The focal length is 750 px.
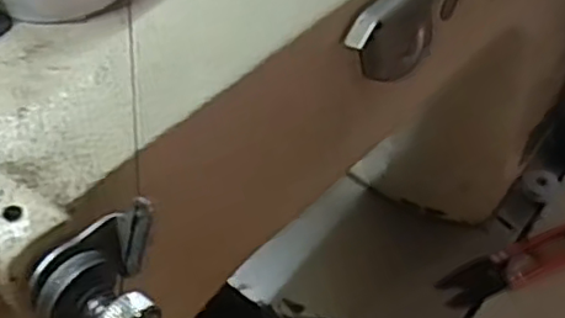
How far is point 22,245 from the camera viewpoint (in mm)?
136

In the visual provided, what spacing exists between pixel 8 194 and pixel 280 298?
0.28 m

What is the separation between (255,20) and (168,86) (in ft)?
0.11

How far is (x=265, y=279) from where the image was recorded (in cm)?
41.3

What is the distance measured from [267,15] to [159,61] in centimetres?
3.3

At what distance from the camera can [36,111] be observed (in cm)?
15.7

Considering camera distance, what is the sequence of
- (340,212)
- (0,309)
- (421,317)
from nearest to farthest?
(0,309) → (421,317) → (340,212)

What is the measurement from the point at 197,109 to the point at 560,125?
0.39 m

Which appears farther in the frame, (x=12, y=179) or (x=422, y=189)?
(x=422, y=189)

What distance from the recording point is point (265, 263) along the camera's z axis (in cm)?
41.9

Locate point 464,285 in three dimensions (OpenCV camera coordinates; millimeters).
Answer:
(102, 70, 420)

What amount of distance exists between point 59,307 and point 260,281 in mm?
279

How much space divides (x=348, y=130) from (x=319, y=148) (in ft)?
0.04

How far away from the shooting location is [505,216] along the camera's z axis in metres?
0.45

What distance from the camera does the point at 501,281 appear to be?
0.42 m

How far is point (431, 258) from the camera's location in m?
0.43

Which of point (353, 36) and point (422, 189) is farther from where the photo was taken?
point (422, 189)

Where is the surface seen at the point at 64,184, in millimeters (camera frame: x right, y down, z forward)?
(-44, 5, 150)

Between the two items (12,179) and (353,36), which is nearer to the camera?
(12,179)

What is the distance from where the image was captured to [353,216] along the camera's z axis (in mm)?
443

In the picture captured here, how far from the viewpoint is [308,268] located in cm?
41.9

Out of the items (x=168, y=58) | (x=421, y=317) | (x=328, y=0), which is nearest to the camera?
(x=168, y=58)

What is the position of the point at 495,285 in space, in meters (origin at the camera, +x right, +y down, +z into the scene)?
(0.119, 0.070, 0.420)
